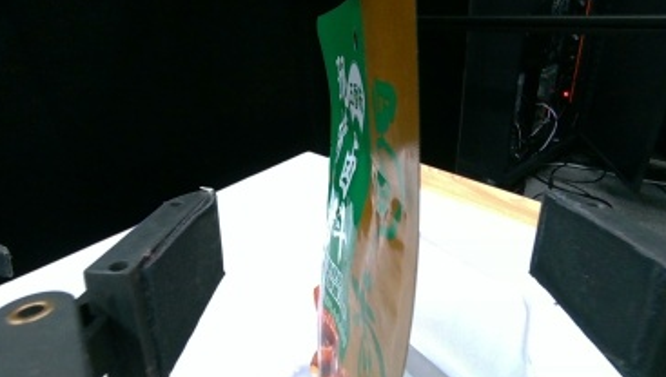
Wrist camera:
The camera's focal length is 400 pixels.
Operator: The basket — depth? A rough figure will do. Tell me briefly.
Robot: I can't see the basket here.
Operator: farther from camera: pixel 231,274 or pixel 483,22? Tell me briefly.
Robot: Of pixel 231,274 and pixel 483,22, the camera is farther from pixel 483,22.
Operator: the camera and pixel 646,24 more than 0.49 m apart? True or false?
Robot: True.
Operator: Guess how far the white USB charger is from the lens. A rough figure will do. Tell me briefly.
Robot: The camera can't see the white USB charger from here.
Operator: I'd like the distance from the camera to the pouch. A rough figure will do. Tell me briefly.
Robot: The estimated depth of the pouch from the camera is 0.12 m.
